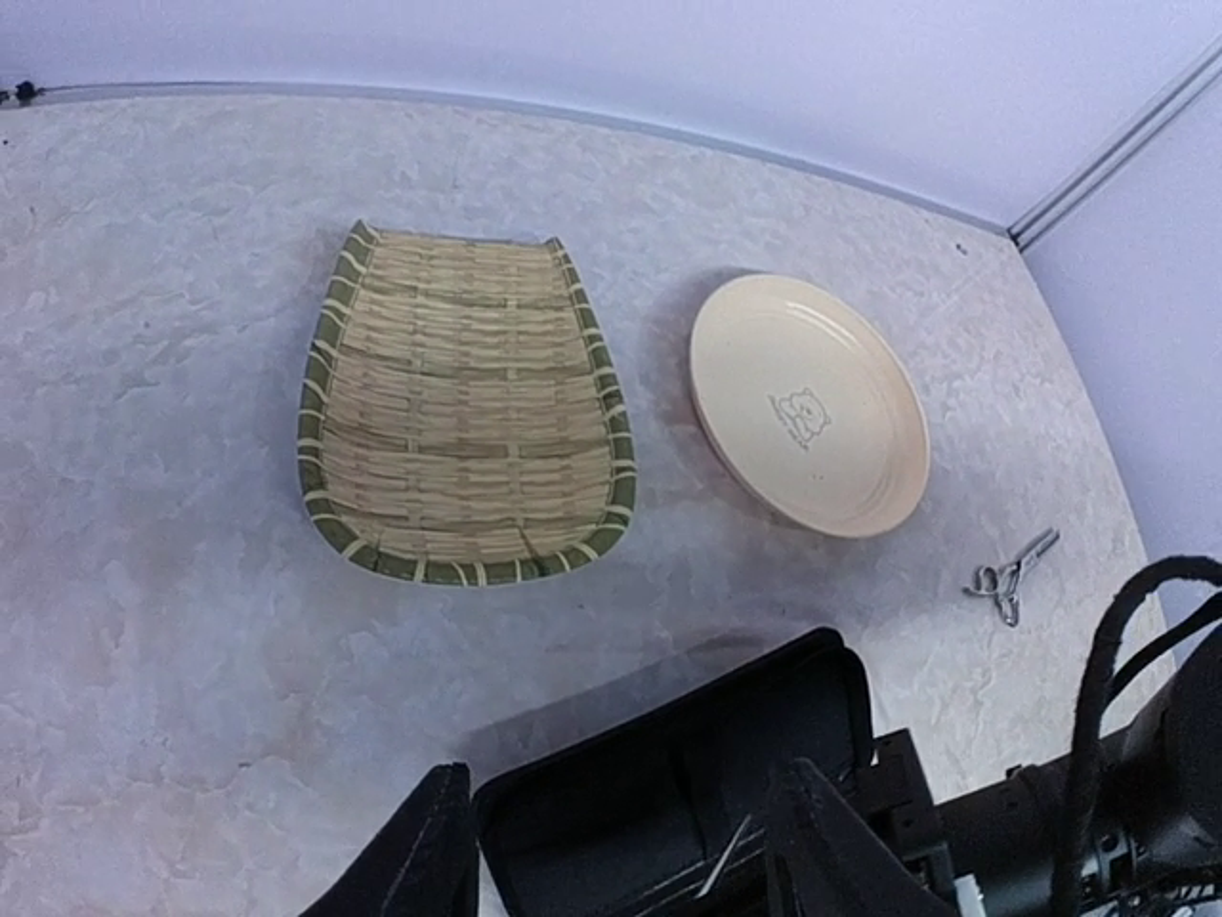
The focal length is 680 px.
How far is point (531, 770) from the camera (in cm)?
27.6
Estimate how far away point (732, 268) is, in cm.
49.8
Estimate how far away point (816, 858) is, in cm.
7.1
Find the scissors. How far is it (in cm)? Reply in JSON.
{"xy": [999, 583], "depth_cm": 46.8}
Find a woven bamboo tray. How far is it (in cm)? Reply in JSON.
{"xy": [464, 440], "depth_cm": 35.1}
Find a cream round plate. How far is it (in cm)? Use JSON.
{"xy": [808, 405], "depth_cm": 45.9}
